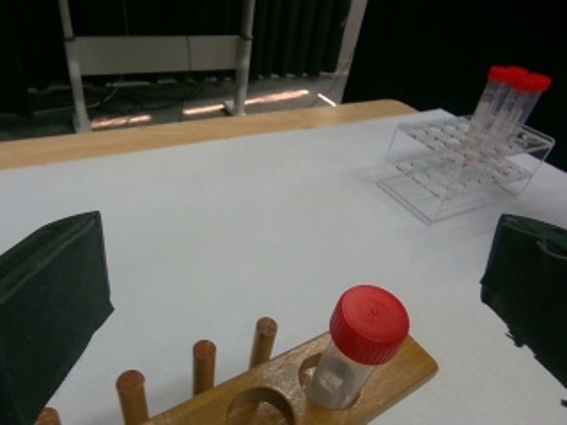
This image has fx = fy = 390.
breadth of the red cap seen at 369,323: 2 centimetres
the red cap seen at 369,323 z-depth: 11 centimetres
